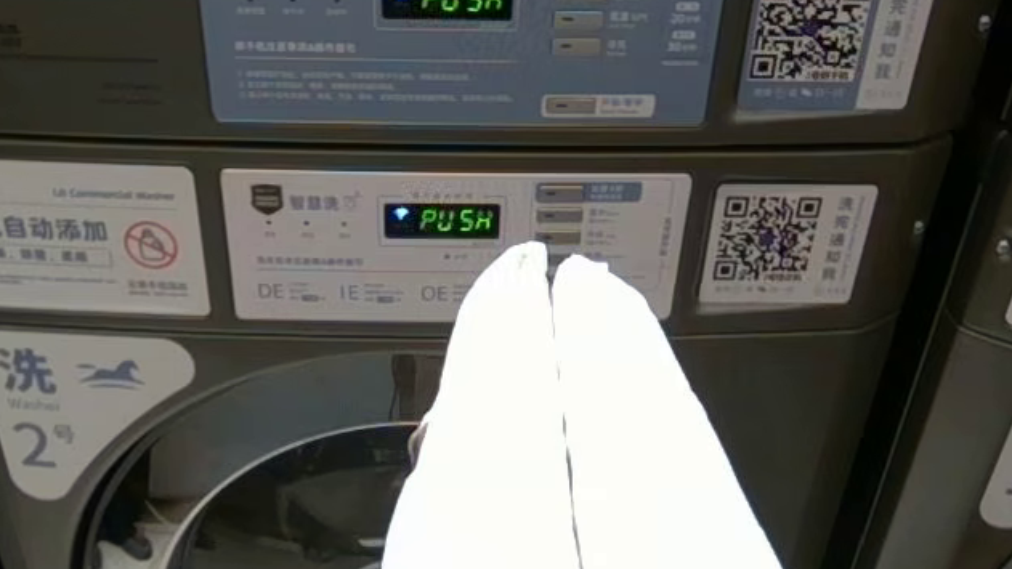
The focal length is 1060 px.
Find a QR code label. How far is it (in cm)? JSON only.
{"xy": [783, 225], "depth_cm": 66.0}
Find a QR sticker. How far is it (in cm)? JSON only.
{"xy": [805, 29], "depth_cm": 58.6}
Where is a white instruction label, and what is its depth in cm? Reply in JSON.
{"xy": [48, 238], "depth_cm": 65.0}
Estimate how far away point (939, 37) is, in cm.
59.5
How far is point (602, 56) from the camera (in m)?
0.583
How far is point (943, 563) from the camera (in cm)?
81.1
